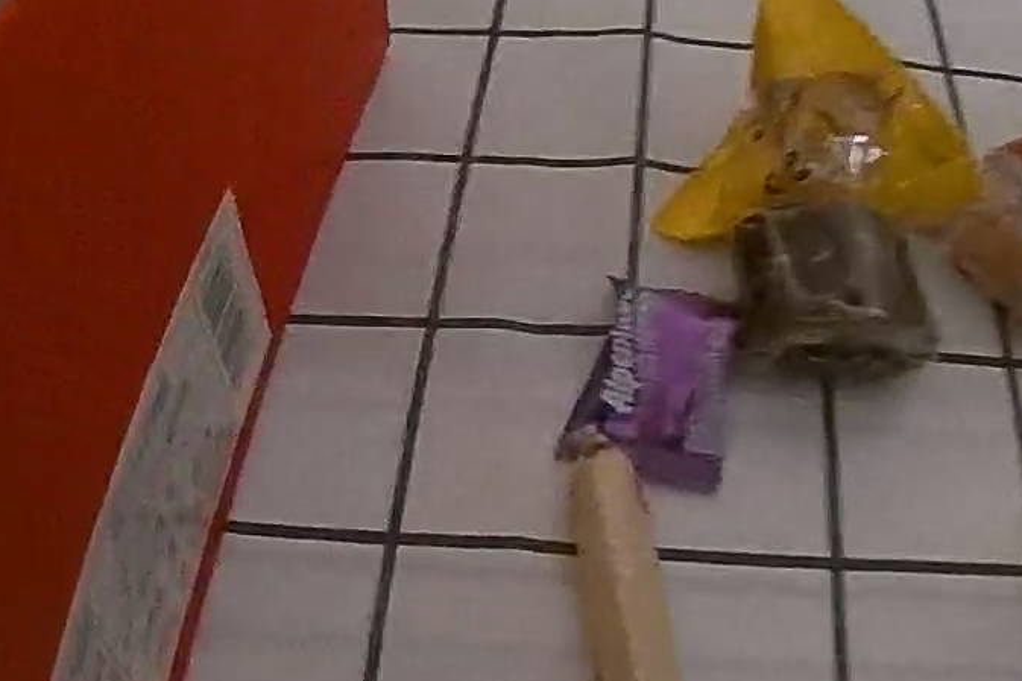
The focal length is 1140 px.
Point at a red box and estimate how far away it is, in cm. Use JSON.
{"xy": [66, 289], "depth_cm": 11.7}
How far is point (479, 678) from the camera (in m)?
0.17
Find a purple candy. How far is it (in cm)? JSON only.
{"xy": [658, 388], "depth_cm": 19.3}
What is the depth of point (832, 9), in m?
0.20
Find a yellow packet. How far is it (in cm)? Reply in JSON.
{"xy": [826, 123], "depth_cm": 20.5}
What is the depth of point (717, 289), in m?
0.22
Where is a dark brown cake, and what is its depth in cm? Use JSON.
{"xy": [826, 285], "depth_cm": 18.7}
